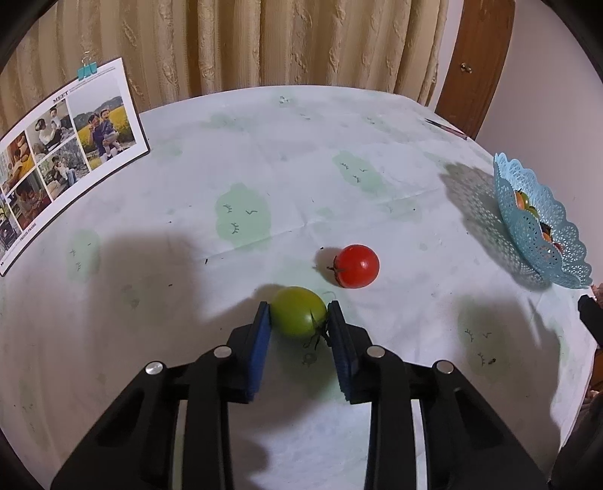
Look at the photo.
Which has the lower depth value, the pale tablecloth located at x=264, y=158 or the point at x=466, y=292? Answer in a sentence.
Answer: Between the pale tablecloth located at x=264, y=158 and the point at x=466, y=292, the lens is nearest to the point at x=466, y=292.
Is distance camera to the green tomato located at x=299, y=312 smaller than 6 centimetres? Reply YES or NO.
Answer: NO
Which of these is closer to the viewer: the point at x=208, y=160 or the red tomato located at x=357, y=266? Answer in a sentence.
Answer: Of the two, the point at x=208, y=160 and the red tomato located at x=357, y=266, the one nearest the camera is the red tomato located at x=357, y=266.
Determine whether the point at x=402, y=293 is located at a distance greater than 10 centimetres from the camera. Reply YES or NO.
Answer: YES
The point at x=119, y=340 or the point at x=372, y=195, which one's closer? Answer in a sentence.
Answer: The point at x=372, y=195 and the point at x=119, y=340 differ in depth, and the closer of them is the point at x=119, y=340.
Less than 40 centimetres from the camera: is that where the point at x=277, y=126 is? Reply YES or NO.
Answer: YES
